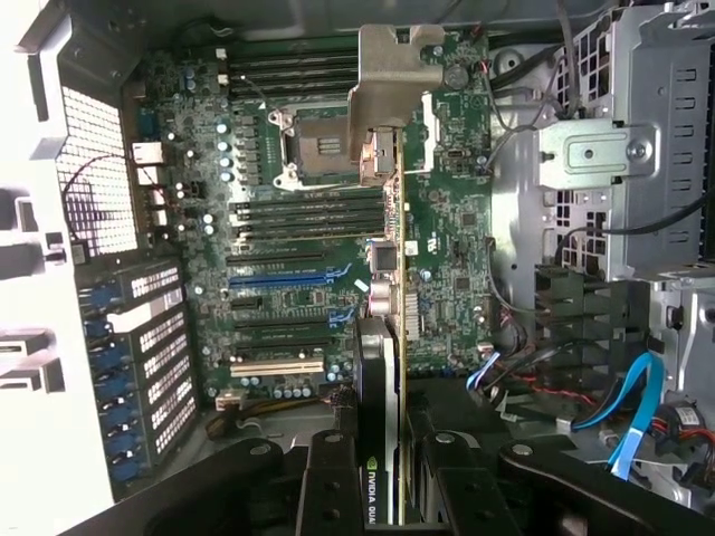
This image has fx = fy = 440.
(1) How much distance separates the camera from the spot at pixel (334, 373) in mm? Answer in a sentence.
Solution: The range from the camera to the spot at pixel (334, 373) is 415mm.
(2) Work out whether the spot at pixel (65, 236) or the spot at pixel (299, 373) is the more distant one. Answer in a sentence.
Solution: Of the spot at pixel (65, 236) and the spot at pixel (299, 373), the more remote from the camera is the spot at pixel (299, 373).
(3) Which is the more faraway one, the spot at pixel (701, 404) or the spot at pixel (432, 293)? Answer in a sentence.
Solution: Looking at the spot at pixel (701, 404) and the spot at pixel (432, 293), the one further back is the spot at pixel (432, 293).
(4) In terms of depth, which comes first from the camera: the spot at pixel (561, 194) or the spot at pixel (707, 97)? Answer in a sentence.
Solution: Of the spot at pixel (561, 194) and the spot at pixel (707, 97), the lower depth value goes to the spot at pixel (707, 97).
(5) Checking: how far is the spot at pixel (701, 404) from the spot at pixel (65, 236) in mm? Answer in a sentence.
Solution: distance from the spot at pixel (701, 404) to the spot at pixel (65, 236) is roughly 437mm
